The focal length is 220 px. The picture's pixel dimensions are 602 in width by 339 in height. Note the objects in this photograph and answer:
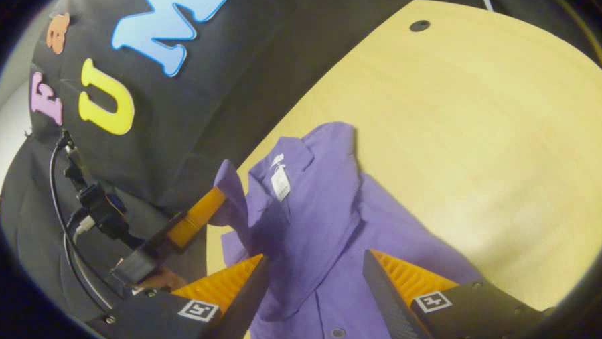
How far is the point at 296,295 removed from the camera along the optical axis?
0.274 metres

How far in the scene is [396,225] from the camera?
0.737 feet

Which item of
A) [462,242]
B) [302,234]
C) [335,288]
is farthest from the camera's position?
[302,234]

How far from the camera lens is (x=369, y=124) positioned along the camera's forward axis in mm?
354

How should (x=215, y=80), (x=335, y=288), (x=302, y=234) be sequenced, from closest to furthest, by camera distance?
(x=335, y=288) < (x=302, y=234) < (x=215, y=80)

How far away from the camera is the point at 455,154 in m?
0.213

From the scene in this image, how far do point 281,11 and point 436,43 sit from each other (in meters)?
0.394

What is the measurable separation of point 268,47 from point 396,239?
0.574 meters

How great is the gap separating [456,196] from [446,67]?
252mm

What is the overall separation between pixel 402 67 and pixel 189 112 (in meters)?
0.618

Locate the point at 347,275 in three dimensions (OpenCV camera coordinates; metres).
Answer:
(0.057, 0.152, 0.239)

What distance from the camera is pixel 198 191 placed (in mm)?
886

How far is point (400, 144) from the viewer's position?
286 millimetres

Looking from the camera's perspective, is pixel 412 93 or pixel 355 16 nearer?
pixel 412 93

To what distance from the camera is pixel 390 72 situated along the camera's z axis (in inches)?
14.43

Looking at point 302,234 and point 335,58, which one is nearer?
point 302,234

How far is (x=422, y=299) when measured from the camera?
0.220ft

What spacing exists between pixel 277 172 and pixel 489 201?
17.07 inches

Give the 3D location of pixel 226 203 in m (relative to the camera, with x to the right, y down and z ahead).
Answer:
(-0.112, 0.059, 0.310)

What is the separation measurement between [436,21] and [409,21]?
9.4 centimetres

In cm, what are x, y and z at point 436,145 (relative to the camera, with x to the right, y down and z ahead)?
(17.5, -3.4, 23.9)

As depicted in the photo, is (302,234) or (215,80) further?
(215,80)

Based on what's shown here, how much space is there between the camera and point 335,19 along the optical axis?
0.457 meters
